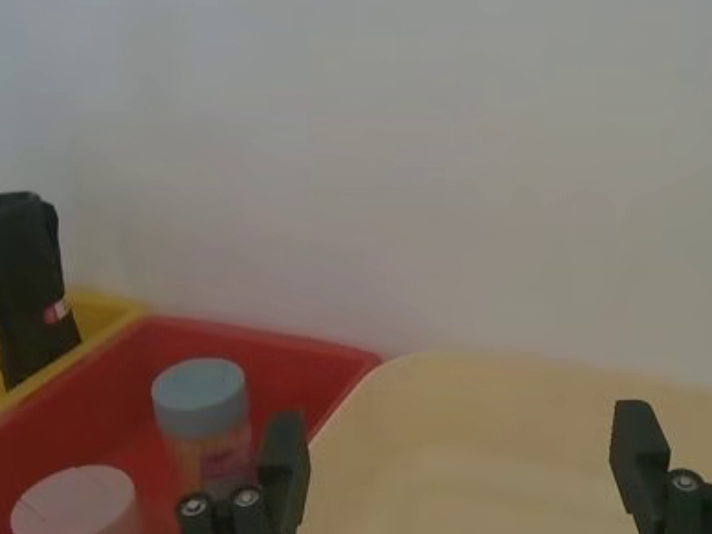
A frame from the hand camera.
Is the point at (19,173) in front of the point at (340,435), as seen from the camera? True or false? False.
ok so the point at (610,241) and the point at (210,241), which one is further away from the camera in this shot point at (210,241)
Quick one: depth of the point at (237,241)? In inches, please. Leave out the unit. 19.2
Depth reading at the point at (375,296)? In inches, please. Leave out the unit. 18.3
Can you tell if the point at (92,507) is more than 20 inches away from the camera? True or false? False.
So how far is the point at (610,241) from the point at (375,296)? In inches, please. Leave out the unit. 6.0
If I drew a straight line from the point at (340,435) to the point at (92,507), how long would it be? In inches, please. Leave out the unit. 4.9
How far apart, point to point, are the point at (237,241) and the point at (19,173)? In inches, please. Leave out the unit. 7.1
